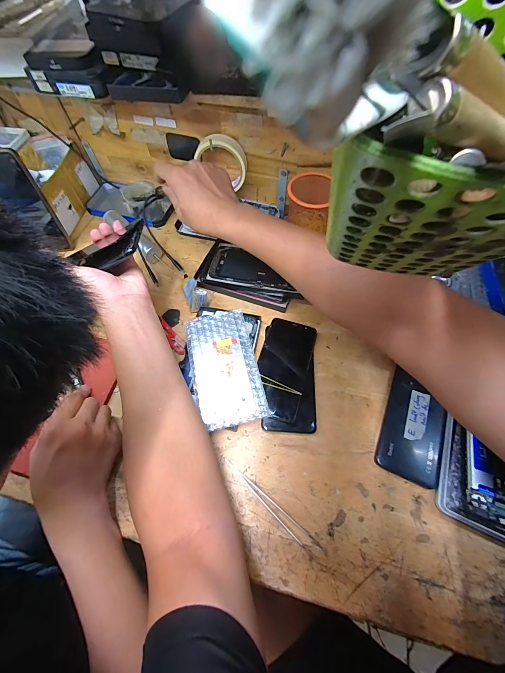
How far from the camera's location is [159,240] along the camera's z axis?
0.532 m

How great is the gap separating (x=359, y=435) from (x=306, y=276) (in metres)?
0.219

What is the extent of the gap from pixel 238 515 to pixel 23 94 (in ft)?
2.492

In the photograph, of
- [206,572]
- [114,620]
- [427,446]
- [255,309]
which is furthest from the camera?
[255,309]

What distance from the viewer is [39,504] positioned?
277 millimetres

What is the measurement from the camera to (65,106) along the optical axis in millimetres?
472

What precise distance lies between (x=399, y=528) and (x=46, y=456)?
391mm

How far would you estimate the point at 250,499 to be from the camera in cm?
32.3

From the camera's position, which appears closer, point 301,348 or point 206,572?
point 206,572

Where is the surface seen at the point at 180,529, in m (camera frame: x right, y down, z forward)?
(-0.066, 0.177, 0.248)

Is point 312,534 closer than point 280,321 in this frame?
Yes

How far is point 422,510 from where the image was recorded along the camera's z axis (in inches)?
12.36

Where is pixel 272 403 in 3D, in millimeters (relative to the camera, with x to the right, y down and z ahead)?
(27, 90, 363)

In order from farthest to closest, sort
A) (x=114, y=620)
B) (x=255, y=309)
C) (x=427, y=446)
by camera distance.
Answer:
(x=255, y=309), (x=427, y=446), (x=114, y=620)

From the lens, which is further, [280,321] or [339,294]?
[280,321]

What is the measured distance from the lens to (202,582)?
0.212m

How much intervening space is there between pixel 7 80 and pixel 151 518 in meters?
0.717

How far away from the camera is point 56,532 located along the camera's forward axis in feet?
0.896

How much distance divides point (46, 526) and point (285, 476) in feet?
0.842

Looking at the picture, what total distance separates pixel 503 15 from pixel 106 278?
1.134 feet

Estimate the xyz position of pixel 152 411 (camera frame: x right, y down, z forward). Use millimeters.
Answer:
(-104, 79, 284)

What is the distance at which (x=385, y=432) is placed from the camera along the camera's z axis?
35.4 cm

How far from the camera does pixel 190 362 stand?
38.5 centimetres
